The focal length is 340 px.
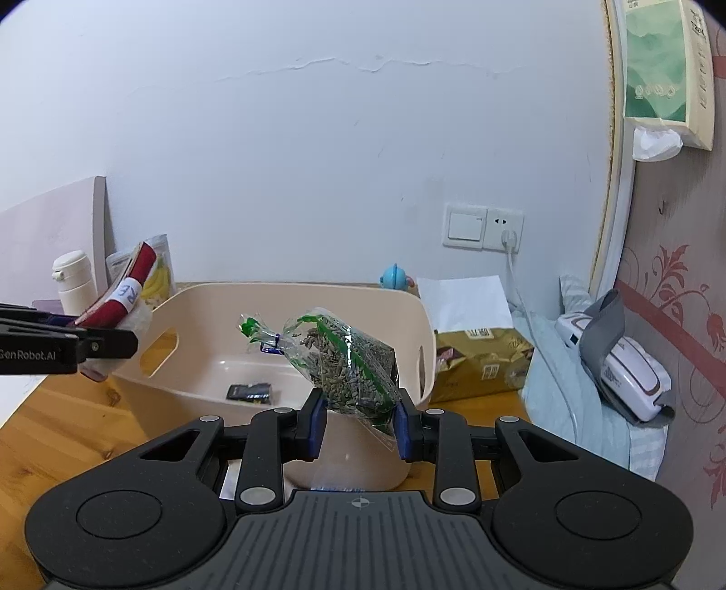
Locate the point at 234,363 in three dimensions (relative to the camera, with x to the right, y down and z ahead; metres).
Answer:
(-0.172, 0.060, 0.442)

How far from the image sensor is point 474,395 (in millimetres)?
391

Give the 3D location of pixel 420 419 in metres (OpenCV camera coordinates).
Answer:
(0.019, 0.032, 0.103)

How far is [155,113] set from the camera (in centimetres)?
53.4

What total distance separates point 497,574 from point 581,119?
0.81 m

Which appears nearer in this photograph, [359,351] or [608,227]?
[359,351]

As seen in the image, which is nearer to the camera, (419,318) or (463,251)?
(419,318)

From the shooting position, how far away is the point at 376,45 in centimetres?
48.3

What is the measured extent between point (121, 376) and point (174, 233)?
55.0 centimetres

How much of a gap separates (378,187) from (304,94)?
0.24m

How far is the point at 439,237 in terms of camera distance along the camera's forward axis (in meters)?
0.67

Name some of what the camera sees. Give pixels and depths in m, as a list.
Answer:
- gold package [480,363]: 0.365 m
- small dark packet [249,391]: 0.363 m

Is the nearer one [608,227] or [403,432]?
[403,432]

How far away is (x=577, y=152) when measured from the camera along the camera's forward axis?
553mm

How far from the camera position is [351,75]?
0.52 m

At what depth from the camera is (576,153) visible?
1.817ft

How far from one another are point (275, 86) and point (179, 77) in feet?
0.74

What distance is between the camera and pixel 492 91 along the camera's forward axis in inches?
20.20
